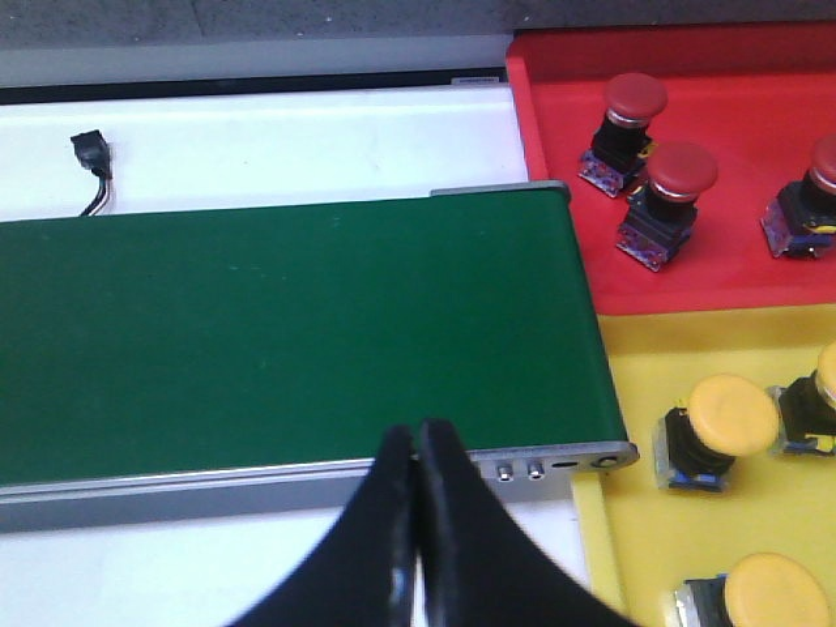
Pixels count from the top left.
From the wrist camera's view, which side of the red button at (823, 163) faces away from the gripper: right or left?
Right.
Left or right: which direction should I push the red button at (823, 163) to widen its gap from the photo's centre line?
Right.
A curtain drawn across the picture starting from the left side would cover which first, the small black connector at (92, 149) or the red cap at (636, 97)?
The small black connector.
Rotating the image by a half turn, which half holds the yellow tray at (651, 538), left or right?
Left.
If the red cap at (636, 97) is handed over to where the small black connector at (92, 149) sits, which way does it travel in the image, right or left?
Left.
